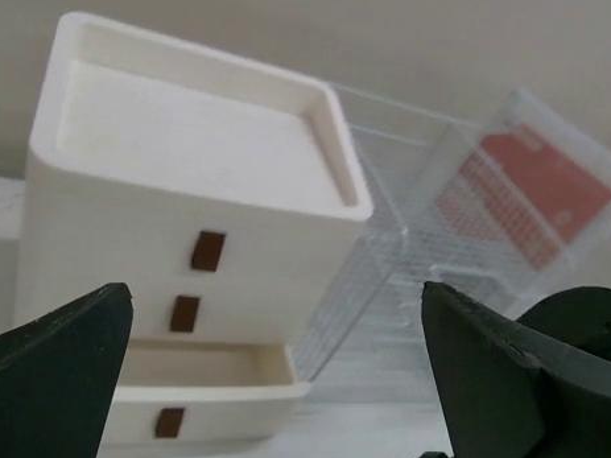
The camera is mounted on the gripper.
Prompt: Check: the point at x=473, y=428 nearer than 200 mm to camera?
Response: Yes

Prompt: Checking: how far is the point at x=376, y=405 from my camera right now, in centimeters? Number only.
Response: 62.1

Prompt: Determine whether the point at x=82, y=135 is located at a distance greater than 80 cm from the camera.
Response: No

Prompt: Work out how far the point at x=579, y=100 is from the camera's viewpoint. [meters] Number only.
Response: 0.838

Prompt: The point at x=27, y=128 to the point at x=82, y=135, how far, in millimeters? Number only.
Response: 332

